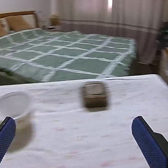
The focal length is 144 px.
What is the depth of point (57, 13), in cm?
330.1
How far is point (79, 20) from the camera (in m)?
3.139
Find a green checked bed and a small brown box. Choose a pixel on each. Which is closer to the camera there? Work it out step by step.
Green checked bed: at (55, 52), depth ≈ 142.9 cm
Small brown box: at (95, 95), depth ≈ 33.8 cm
Comparison: 33.8 < 142.9
Closer: small brown box
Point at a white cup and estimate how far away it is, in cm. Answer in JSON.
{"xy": [12, 105], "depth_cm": 28.8}
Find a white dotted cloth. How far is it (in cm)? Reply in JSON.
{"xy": [85, 159], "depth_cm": 21.3}
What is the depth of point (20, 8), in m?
2.535
